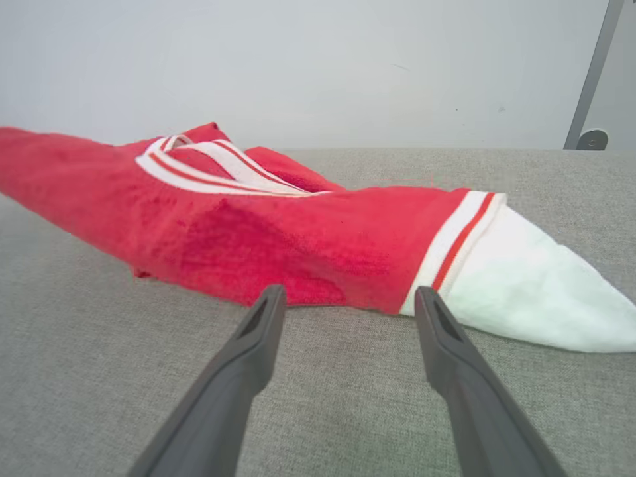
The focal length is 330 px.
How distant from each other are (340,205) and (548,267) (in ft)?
0.316

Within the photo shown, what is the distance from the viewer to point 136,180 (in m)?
0.188

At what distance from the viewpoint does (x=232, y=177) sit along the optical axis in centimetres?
19.9

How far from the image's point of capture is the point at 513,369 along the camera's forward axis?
149mm

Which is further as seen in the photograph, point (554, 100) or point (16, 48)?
point (16, 48)

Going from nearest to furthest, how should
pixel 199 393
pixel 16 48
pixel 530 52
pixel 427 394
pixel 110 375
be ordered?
pixel 199 393
pixel 427 394
pixel 110 375
pixel 530 52
pixel 16 48

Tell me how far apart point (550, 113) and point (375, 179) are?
35.3 cm

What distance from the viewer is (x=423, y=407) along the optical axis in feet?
0.481

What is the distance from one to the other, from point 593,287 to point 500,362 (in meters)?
0.054

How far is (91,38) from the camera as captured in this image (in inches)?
22.94

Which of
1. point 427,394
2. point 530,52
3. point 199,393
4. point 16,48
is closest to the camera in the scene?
point 199,393

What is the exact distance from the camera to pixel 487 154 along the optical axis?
0.293 metres

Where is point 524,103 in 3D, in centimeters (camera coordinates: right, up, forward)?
(29.9, 19.7, 44.9)

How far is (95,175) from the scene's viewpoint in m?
0.197

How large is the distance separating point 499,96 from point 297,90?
12.23 inches

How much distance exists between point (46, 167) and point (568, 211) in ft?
1.100

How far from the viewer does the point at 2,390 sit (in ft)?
0.681

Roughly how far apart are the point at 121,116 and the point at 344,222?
0.704 meters

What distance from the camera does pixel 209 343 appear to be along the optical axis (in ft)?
0.641

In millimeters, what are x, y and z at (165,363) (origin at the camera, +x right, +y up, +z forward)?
(-86, -71, 194)

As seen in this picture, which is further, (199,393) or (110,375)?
(110,375)

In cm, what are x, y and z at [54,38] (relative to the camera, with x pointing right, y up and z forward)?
(-47.1, 35.9, 60.2)
